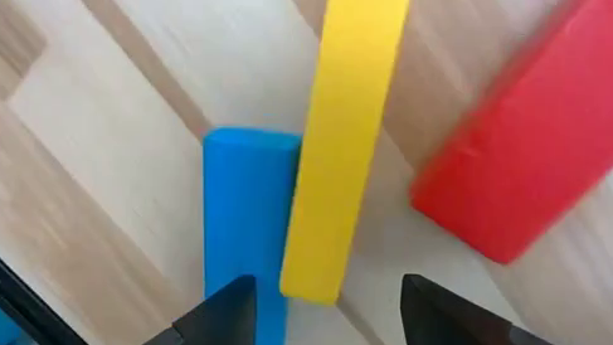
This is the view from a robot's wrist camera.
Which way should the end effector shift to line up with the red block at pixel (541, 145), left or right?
Right.
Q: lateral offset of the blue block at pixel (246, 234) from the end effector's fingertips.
Left 22 millimetres.
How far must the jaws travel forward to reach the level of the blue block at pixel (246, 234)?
5 millimetres.
